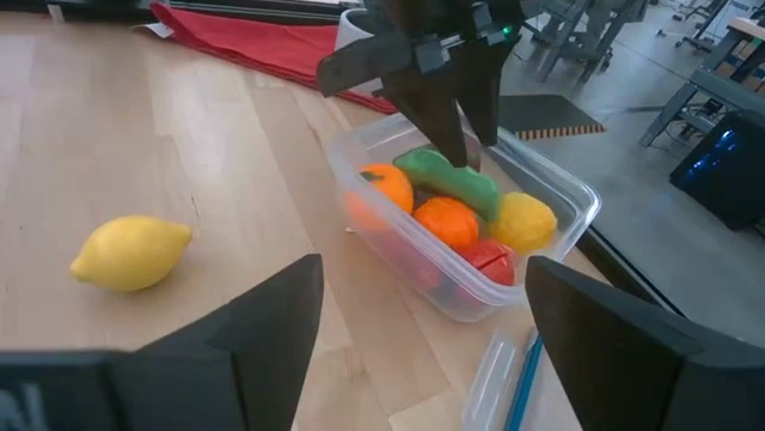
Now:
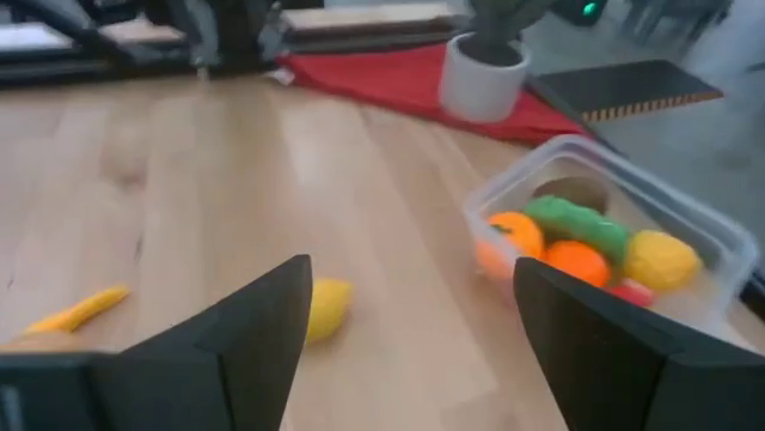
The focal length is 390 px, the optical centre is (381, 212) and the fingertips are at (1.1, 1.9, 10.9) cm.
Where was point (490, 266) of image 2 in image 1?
[358, 219]
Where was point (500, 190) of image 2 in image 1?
[370, 143]
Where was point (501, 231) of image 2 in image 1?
[368, 181]
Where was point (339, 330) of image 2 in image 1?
[171, 279]
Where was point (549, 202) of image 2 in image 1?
[419, 155]
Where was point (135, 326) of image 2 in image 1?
out of view
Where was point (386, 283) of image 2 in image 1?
[241, 232]
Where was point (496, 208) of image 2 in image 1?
[365, 159]
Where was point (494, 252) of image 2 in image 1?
[362, 201]
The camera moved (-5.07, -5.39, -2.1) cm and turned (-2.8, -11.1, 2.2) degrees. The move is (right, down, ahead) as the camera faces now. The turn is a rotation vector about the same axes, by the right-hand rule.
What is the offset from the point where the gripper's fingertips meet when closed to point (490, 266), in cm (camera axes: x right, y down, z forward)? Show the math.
In image 1: (358, 219)
Lens distortion: small
Corrected for the turn = (358, 219) rotated by (2.8, 11.1, -2.2) degrees = (434, 199)
Disparity in y = 199 − 266 = -67 px
Pixels from centre = 199 − 212 = -13 px
Depth = (focal length × move down − pixels from centre × move ahead) ÷ disparity = (390 × (-5.39) − (-13) × (-2.1)) ÷ (-67) = (-2102.1 − 27.3) ÷ (-67) = -2129.4 ÷ (-67) = 31.8 cm
Right of the camera = (x − centre x) × depth ÷ focal length = (490 − 381) × 31.8 ÷ 390 = 8.9 cm
Down from the camera = (y − centre y) × depth ÷ focal length = (266 − 212) × 31.8 ÷ 390 = 4.4 cm
Offset = (right, down, depth) − fingertips = (8.9, 4.4, 31.8) − (1.1, 1.9, 10.9) = (7.8, 2.5, 20.9) cm
Between the fingers? no
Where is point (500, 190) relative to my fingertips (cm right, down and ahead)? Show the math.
In image 1: (370, 143)
Lens distortion: small
Corrected for the turn = (370, 143) rotated by (2.8, 11.1, -2.2) degrees = (443, 121)
Disparity in y = 121 − 190 = -69 px
Pixels from centre = 121 − 212 = -91 px
Depth = (focal length × move down − pixels from centre × move ahead) ÷ disparity = (390 × (-5.39) − (-91) × (-2.1)) ÷ (-69) = (-2102.1 − 191.1) ÷ (-69) = -2293.2 ÷ (-69) = 33.2 cm
Right of the camera = (x − centre x) × depth ÷ focal length = (500 − 381) × 33.2 ÷ 390 = 10.1 cm
Down from the camera = (y − centre y) × depth ÷ focal length = (190 − 212) × 33.2 ÷ 390 = -1.9 cm
Offset = (right, down, depth) − fingertips = (10.1, -1.9, 33.2) − (1.1, 1.9, 10.9) = (9.0, -3.8, 22.3) cm
Between the fingers? no
